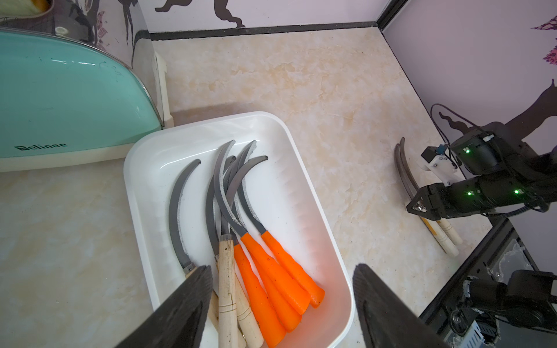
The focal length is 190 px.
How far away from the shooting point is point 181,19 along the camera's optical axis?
1.369 ft

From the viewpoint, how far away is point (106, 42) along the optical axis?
188mm

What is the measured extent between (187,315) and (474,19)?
2.808ft

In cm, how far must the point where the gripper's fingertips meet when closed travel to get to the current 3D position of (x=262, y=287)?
25.8

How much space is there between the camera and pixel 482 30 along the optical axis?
0.530m

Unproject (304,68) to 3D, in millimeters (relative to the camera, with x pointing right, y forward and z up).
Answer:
(62, 507, 239)

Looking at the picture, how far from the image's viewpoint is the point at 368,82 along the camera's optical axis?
57.8 centimetres

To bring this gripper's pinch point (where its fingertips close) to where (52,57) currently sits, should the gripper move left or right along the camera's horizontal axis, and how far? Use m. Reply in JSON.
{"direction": "left", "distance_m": 0.186}

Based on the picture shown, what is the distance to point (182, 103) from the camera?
1.213 ft

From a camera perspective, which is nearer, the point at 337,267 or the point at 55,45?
the point at 55,45

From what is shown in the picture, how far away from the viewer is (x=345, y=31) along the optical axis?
24.30 inches

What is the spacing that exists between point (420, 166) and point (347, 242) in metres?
0.327

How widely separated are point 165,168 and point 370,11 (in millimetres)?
793

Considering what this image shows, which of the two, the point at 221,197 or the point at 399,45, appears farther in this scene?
the point at 399,45

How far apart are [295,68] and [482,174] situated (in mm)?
426

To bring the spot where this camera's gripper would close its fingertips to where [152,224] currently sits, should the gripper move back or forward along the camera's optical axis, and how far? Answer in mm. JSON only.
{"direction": "forward", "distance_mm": 170}

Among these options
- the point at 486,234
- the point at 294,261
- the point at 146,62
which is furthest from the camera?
the point at 486,234

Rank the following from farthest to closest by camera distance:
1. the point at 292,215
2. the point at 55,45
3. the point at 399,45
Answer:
1. the point at 399,45
2. the point at 292,215
3. the point at 55,45

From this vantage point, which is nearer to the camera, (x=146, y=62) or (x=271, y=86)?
(x=146, y=62)

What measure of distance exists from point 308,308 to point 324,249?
9.6 cm

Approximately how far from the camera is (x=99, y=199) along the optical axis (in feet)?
0.934

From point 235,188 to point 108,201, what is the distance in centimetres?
18.3

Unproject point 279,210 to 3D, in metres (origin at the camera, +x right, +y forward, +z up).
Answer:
(-0.001, 0.370, -0.079)

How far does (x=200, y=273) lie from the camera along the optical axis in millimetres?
91

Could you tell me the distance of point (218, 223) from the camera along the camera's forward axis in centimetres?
32.1

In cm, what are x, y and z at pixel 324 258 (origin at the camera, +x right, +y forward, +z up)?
(7.6, 33.7, -14.9)

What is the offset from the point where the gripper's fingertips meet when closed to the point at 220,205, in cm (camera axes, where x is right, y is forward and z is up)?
(-9.8, 22.1, -0.9)
